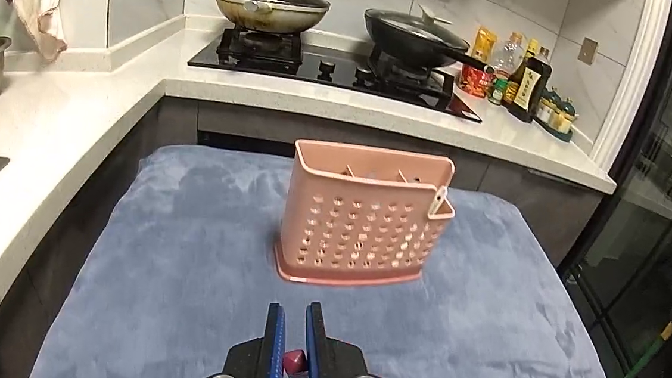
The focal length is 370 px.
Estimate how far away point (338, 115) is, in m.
0.754
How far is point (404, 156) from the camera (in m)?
0.393
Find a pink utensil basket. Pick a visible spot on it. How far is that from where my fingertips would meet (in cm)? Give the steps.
Where the fingertips would meet: pixel (293, 313), depth ≈ 13.1 cm
Pink utensil basket: pixel (364, 214), depth ≈ 35.5 cm
Ahead = object depth - fingertip depth = 35.5 - 13.1 = 22.4 cm
Right of the fingertips ≈ 6.9 cm
Down from the fingertips ≈ -3.8 cm
Straight-line distance = √(ahead² + right² + down²) = √(22.4² + 6.9² + (-3.8)²) = 23.7 cm
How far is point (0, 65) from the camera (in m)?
0.514
